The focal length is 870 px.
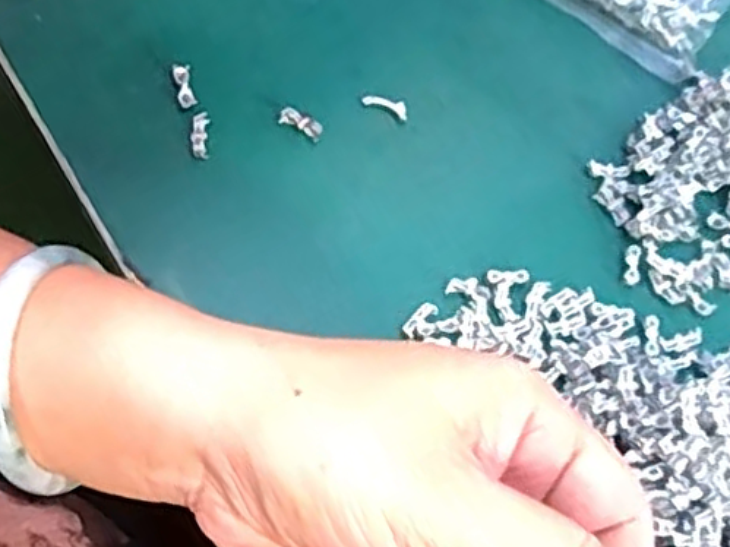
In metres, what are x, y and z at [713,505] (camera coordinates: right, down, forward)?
(0.089, 0.061, 0.251)

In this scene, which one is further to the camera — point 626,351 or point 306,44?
point 306,44

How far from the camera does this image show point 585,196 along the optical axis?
0.299 m

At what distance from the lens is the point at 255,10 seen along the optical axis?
30.7cm

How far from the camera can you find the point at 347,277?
278mm

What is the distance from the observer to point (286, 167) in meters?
0.288

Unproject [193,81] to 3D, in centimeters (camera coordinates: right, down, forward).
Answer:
(-5.8, -6.5, 29.0)

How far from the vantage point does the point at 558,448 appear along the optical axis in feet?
0.687

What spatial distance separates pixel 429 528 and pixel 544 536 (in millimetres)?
22

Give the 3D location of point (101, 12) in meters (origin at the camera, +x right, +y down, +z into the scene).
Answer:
(-0.093, -0.093, 0.297)

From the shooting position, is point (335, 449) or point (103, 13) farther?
point (103, 13)

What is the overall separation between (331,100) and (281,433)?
148mm

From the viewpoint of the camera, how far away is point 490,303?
0.911 feet

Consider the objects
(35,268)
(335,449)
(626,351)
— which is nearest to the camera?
(335,449)

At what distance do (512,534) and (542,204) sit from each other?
14.0cm

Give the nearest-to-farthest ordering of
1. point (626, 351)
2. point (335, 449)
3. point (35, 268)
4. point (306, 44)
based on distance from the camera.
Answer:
point (335, 449) → point (35, 268) → point (626, 351) → point (306, 44)

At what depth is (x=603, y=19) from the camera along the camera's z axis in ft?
1.066

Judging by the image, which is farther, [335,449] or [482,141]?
[482,141]

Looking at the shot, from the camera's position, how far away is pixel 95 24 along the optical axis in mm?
296

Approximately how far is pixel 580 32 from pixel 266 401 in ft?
0.658

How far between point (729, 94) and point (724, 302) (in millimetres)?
67

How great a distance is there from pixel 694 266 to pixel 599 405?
5.8 centimetres

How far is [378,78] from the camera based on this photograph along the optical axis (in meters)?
0.303
